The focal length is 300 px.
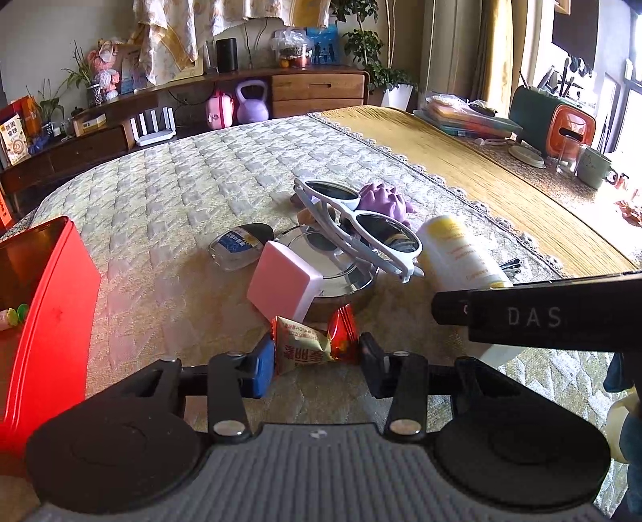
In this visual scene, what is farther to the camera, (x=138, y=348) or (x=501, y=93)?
(x=501, y=93)

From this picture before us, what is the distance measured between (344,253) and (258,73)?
4.939 ft

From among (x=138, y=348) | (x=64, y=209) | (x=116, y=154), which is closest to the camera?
(x=138, y=348)

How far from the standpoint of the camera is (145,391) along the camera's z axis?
0.070 metres

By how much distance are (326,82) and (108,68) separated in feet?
4.319

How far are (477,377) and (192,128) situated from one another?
1.823 meters

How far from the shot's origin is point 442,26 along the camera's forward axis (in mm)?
1149

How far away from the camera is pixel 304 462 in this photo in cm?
5.0

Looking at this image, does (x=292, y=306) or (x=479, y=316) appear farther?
(x=292, y=306)

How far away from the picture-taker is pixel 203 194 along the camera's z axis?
304mm

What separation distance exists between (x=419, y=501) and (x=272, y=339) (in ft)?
0.352

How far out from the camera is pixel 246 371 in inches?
3.97

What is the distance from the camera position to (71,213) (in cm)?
28.5

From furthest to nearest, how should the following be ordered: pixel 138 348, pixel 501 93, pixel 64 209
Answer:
pixel 501 93 → pixel 64 209 → pixel 138 348

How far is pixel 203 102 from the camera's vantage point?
60.45 inches

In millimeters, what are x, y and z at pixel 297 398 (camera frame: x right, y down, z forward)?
(-11, 68, 148)

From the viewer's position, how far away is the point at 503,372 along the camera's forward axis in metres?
0.154

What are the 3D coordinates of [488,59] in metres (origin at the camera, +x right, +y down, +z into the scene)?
(0.884, -1.079, 1.085)

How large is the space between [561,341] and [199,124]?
73.24 inches

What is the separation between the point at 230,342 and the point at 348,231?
3.92 inches

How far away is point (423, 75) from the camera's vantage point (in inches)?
56.69

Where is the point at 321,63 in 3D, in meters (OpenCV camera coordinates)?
(0.021, -1.223, 1.502)
